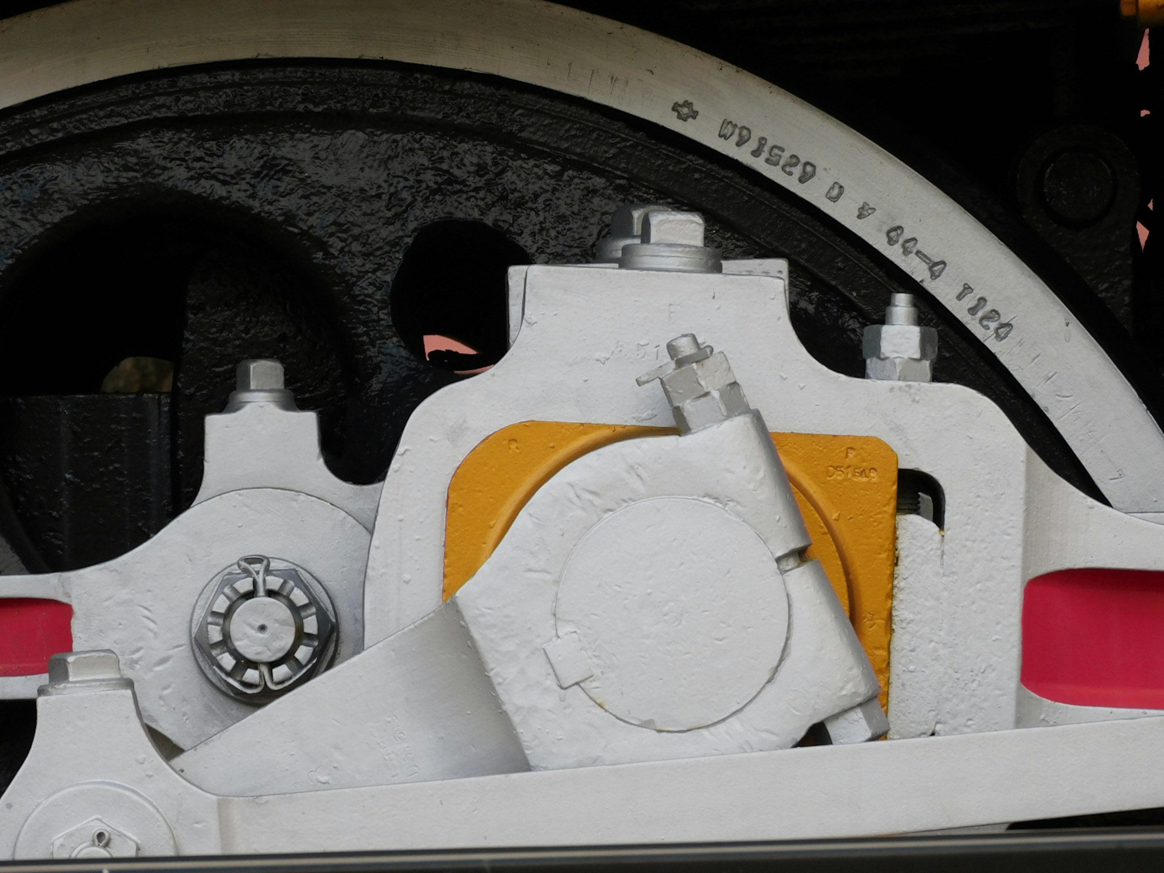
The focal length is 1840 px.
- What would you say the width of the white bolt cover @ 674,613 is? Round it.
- 0.2 m
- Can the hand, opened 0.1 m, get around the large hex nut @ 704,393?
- yep
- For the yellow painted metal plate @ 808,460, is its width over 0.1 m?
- yep
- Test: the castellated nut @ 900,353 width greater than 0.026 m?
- yep
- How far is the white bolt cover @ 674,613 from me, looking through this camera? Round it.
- 1.3 m
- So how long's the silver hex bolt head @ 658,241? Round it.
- 0.1 m
